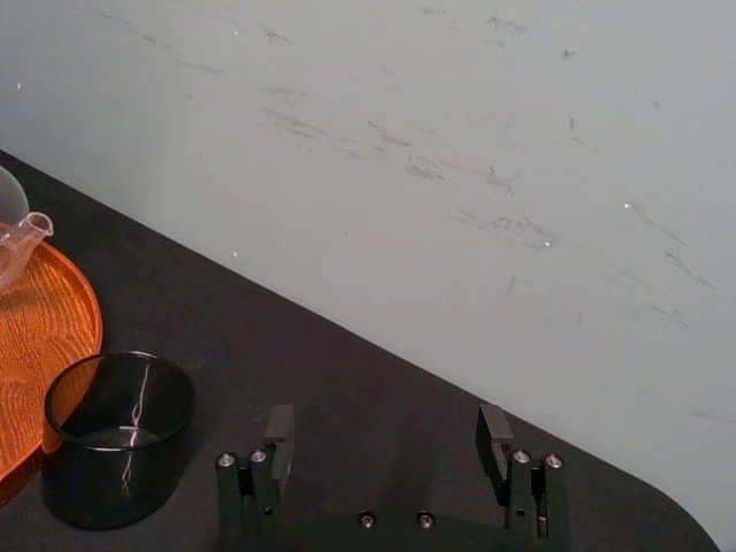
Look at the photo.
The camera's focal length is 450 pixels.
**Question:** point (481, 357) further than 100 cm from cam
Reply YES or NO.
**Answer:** NO

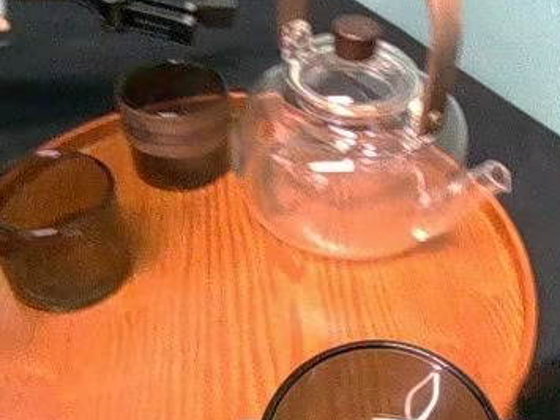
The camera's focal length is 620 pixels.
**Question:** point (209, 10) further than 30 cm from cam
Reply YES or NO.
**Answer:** YES

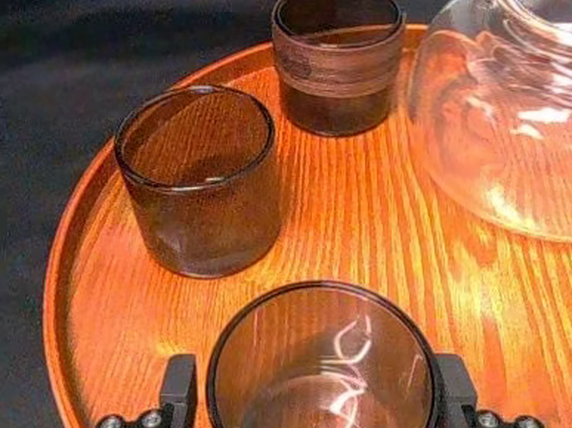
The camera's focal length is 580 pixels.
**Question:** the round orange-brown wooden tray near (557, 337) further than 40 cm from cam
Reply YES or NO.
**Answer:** NO

